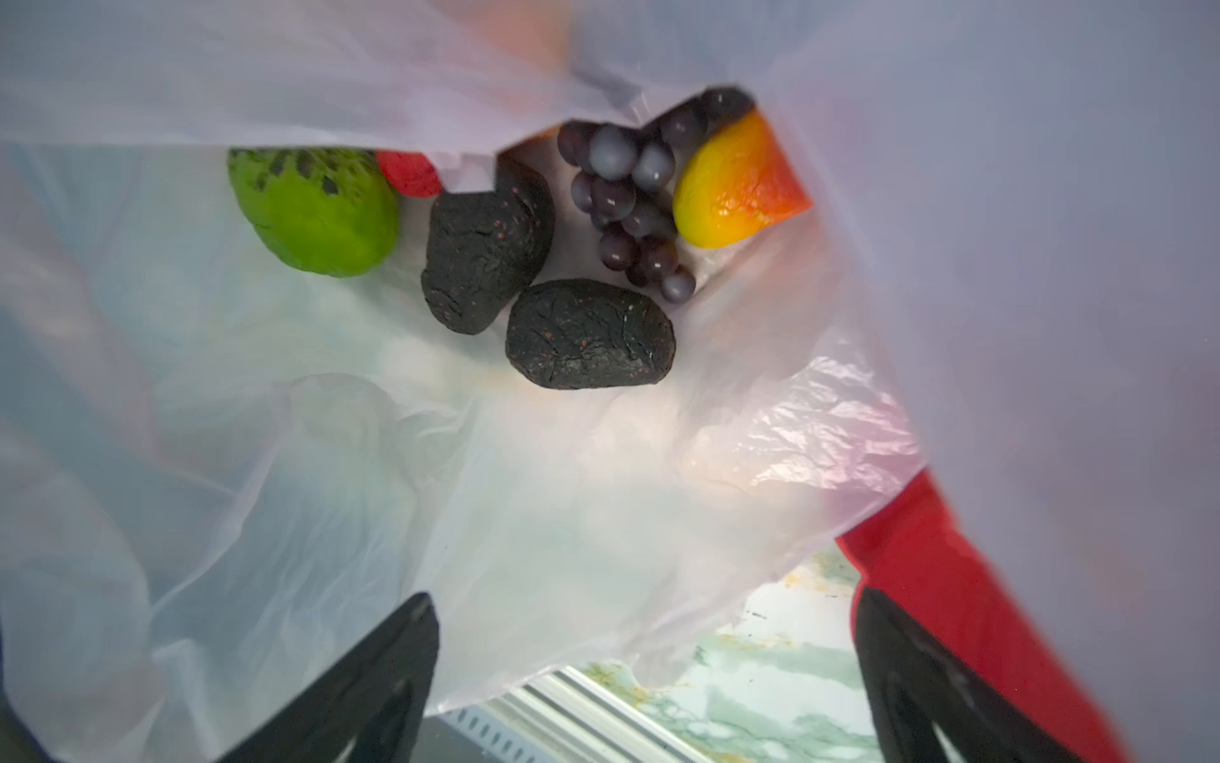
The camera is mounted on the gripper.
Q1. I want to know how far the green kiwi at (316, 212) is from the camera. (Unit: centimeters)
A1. 19 cm.

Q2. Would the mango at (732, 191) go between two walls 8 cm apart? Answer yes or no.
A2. Yes.

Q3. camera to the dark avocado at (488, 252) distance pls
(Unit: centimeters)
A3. 19 cm.

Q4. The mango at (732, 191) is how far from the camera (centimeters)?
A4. 16 cm.

